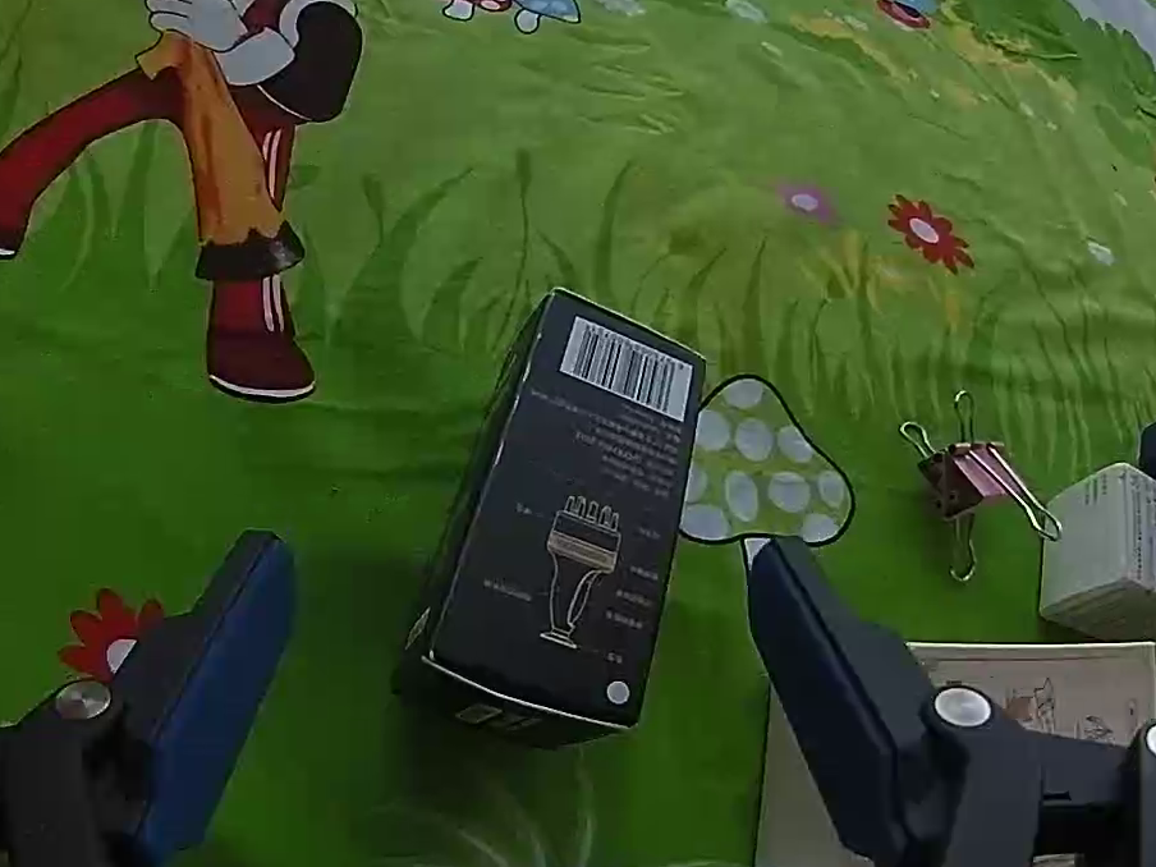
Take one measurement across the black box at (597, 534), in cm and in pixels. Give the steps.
Physical size ≈ 4.1 cm
Endpoints: (462, 489), (671, 559)
Size in the image = √((671 − 462)² + (559 − 489)²) = 220 px
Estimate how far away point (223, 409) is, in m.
0.178
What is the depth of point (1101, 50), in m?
0.430
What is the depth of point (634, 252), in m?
0.232
